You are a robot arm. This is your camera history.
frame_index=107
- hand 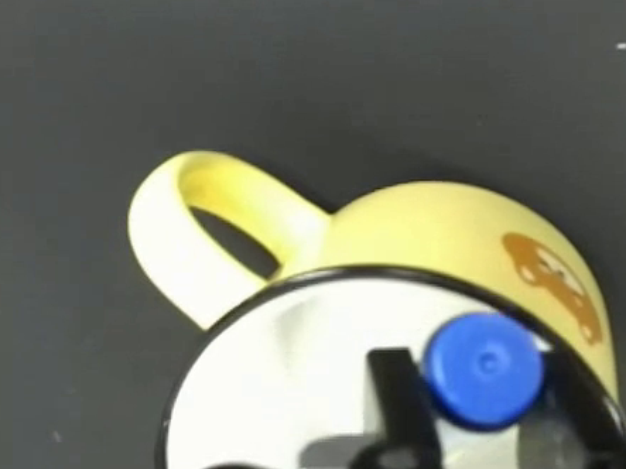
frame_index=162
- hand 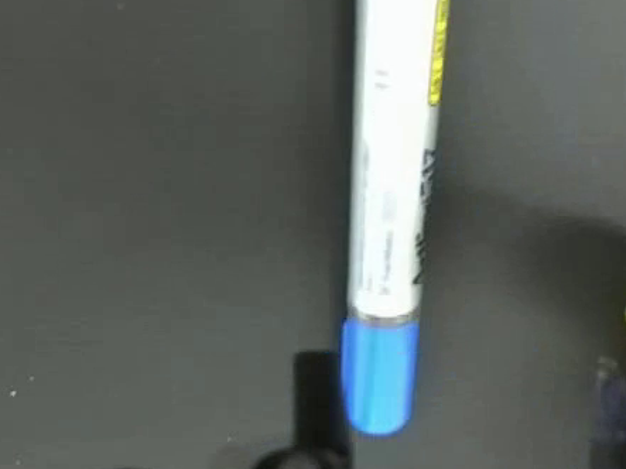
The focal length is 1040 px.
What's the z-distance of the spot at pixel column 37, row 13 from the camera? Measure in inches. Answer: 9.1
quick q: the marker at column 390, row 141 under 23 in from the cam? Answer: yep
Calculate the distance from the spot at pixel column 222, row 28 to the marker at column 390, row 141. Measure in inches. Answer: 1.8
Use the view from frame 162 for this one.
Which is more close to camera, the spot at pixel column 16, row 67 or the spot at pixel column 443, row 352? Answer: spot at pixel column 16, row 67
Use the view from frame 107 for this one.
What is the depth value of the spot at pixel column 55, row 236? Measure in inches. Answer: 12.0
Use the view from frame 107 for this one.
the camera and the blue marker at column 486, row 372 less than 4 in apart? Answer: nope
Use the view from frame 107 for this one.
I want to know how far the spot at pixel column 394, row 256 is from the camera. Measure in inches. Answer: 7.9
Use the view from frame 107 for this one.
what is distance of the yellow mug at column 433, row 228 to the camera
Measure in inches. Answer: 8.7
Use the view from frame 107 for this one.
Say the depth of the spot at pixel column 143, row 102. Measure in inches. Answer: 11.2
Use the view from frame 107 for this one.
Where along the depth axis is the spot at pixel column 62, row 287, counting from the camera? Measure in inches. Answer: 12.2
